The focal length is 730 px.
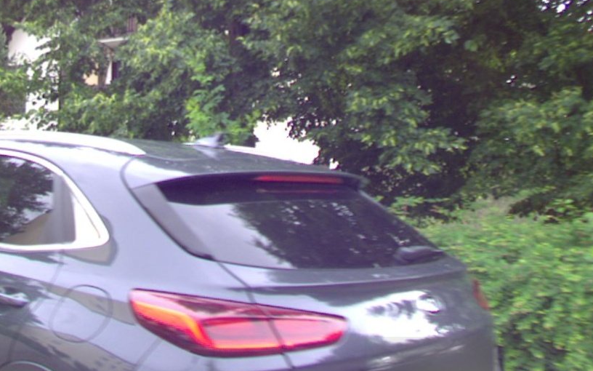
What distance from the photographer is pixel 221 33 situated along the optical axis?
23.3ft

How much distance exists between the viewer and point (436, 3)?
6854 millimetres

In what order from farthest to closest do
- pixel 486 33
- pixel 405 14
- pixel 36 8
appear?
1. pixel 36 8
2. pixel 486 33
3. pixel 405 14

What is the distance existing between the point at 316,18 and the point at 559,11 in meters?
2.14

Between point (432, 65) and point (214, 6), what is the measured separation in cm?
354

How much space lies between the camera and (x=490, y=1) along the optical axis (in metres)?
6.28

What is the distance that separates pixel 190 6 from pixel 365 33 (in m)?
2.03

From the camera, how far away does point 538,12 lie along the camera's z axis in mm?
6839

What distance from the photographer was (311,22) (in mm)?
7234

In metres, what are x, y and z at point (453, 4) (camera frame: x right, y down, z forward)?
(1.41, -1.62, 6.87)

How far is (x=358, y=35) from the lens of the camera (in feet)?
23.1

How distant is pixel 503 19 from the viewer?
6960 millimetres

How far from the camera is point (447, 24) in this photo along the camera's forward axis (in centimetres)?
570

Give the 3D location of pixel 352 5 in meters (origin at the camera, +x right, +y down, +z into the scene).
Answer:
(0.47, -1.52, 6.36)

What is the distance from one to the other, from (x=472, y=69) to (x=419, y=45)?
10.7 feet

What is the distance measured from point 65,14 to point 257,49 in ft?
7.52

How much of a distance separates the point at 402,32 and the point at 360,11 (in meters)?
0.51

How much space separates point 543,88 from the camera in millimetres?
6922

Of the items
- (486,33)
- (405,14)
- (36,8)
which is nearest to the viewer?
(405,14)

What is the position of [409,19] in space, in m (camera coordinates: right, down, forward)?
(0.90, -1.32, 6.06)

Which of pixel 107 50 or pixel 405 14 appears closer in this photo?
pixel 405 14

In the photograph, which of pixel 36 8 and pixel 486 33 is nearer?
pixel 486 33
